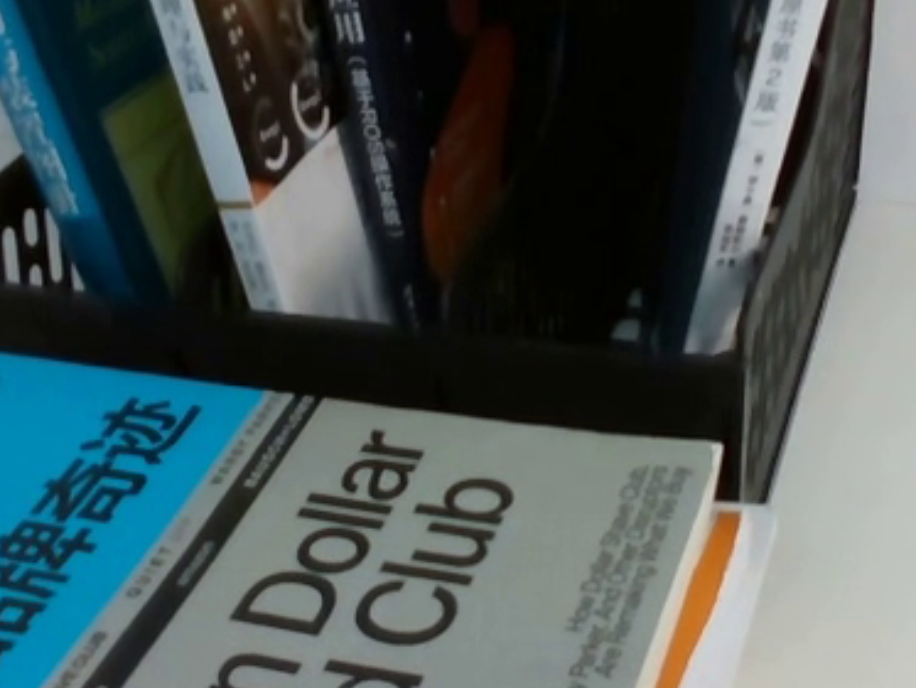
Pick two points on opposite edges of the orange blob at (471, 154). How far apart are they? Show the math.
Actual size ≈ 9.2 cm
Edges: (444, 281), (499, 26)
Apparent size = √((499 - 444)² + (281 - 26)²) = 261 px
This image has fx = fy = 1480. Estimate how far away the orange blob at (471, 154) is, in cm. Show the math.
Distance = focal length · actual size / apparent size = 1480 · 9.2 / 261 = 52.2 cm
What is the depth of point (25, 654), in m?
0.334
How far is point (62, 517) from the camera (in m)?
0.372
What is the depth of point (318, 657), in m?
0.326
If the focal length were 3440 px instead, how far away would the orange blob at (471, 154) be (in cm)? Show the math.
Distance = focal length · actual size / apparent size = 3440 · 9.2 / 261 = 121.3 cm
